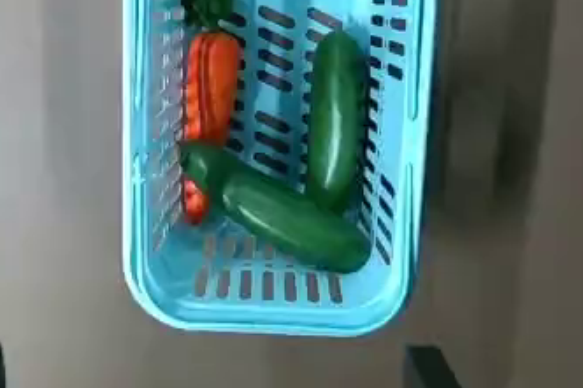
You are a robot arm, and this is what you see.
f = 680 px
[request] How wide does the dark green cucumber located at <257, 202> measure?
[A] 8.1 centimetres
[B] 14.9 centimetres
[C] 2.4 centimetres
[D] 4.4 centimetres
[reply] D
[request] how long is the thing, the dark green cucumber located at <257, 202>
[A] 16.5 centimetres
[B] 28.3 centimetres
[reply] A
